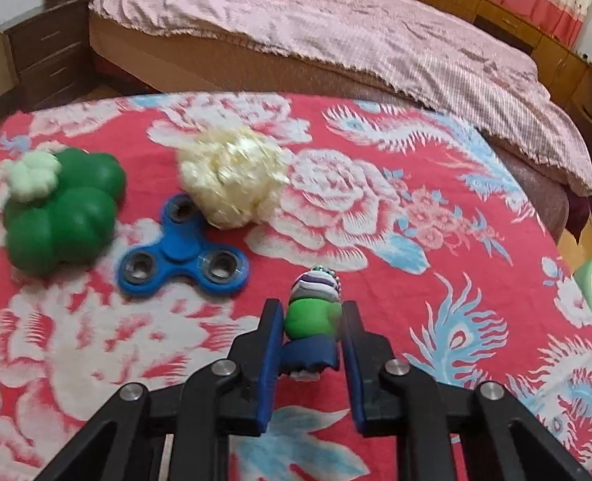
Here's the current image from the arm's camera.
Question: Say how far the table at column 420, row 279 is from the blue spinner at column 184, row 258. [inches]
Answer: Approx. 5.4 inches.

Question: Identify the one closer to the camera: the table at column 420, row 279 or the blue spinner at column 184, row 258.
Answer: The blue spinner.

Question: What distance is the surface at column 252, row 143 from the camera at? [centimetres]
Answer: Approx. 15.6 centimetres.

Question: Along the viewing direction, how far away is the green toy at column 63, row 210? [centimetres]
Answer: Approx. 13.8 centimetres.

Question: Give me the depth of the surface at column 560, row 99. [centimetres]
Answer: Approx. 163.1 centimetres.

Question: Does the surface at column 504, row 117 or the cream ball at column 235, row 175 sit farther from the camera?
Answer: The surface at column 504, row 117.

